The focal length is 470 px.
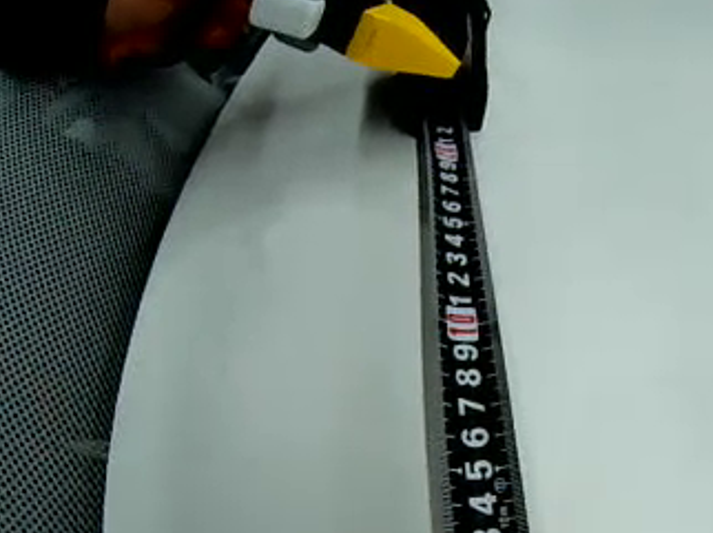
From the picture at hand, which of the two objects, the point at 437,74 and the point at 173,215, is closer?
the point at 437,74

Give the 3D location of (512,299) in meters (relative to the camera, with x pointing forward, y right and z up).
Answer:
(0.156, 0.054, -0.011)

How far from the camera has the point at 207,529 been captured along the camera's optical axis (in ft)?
0.45

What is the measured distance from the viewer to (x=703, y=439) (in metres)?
0.11

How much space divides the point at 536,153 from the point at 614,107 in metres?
0.06

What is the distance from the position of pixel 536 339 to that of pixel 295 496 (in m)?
0.09

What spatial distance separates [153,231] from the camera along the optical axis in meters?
0.28

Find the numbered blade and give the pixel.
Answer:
[463, 361]

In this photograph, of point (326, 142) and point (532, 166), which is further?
point (326, 142)

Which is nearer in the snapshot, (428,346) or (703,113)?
(428,346)

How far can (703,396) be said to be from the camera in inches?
4.54

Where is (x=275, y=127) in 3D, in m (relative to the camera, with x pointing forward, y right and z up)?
(0.267, -0.051, 0.082)

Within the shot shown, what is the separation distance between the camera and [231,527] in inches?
5.34

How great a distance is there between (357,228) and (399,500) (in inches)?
4.34

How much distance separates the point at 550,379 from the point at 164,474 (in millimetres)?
143

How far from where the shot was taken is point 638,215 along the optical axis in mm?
165

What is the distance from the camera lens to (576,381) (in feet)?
0.43

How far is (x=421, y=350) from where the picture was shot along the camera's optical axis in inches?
6.05
